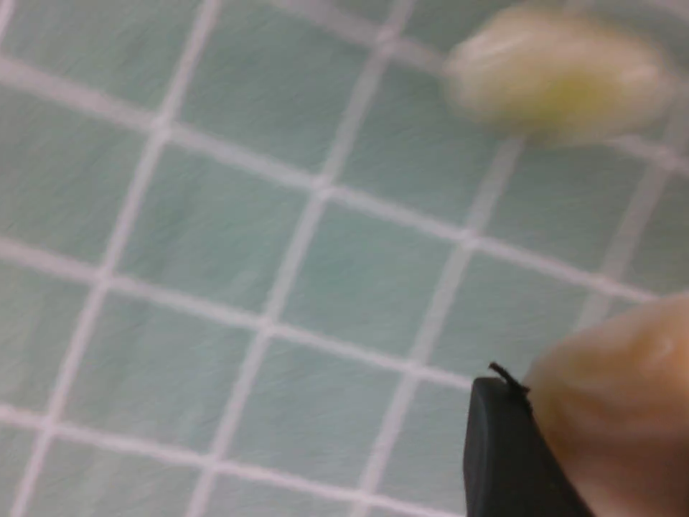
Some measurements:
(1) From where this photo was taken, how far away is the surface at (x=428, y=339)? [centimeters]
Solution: 18.1 centimeters
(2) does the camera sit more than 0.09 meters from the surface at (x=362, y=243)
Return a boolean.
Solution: true
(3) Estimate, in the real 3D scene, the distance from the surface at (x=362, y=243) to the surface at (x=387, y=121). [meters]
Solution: 0.033 meters
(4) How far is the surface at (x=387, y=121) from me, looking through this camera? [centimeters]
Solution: 17.0 centimeters
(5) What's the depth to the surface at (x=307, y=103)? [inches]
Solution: 6.6 inches
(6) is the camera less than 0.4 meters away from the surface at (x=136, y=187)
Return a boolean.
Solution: true
